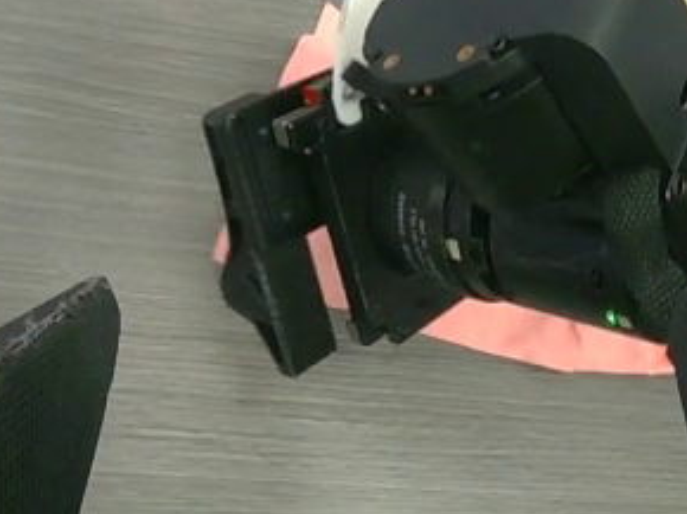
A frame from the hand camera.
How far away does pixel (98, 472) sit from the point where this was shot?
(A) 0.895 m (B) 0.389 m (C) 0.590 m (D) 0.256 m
B

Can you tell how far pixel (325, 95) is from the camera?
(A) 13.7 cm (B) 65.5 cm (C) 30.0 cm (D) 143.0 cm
C

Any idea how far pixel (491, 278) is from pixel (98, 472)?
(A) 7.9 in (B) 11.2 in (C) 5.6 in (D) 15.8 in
A

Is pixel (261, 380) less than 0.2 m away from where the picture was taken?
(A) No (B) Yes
A

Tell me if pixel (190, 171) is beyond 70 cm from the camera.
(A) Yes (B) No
B

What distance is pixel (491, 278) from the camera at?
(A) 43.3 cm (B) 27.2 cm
B

